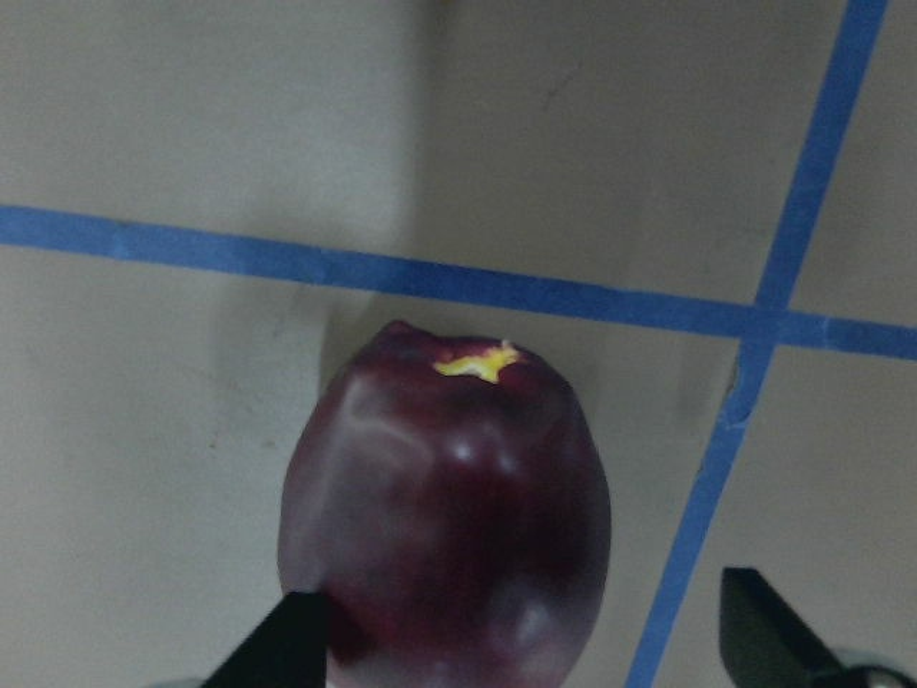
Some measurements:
### How far left/right must the TCP travel to sit in line with the apple? [cm] Count right as positive.
-1.5

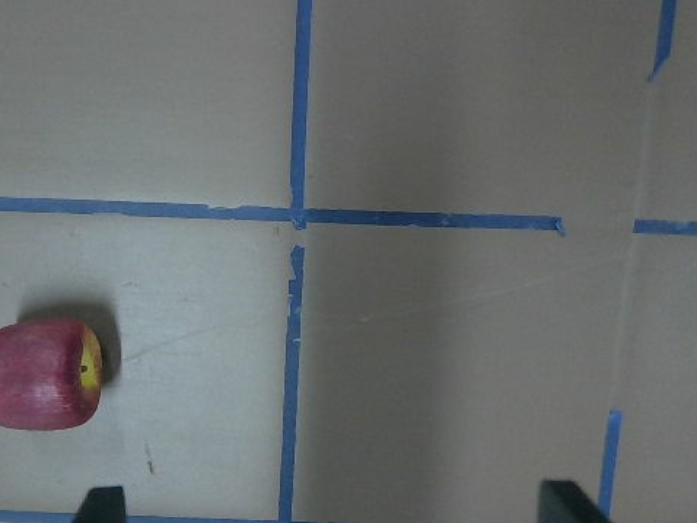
### How far left/right must the TCP travel to sit in line with the apple at (40, 366)? [cm] Use signs: + is right.
-16.6

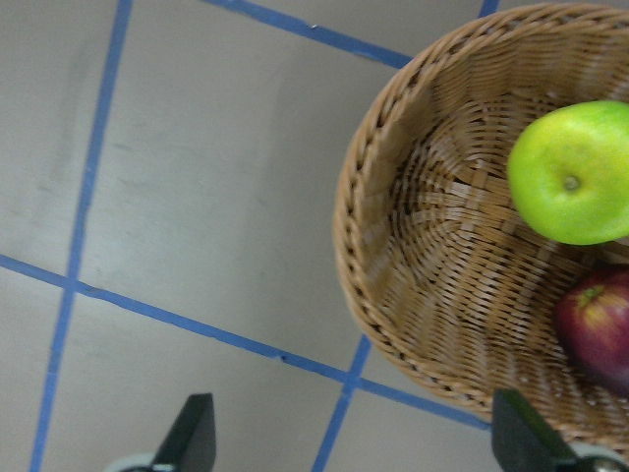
### How far left/right must the TCP travel to sit in line with the apple at (568, 157)? [cm] Use signs: + is right.
12.2

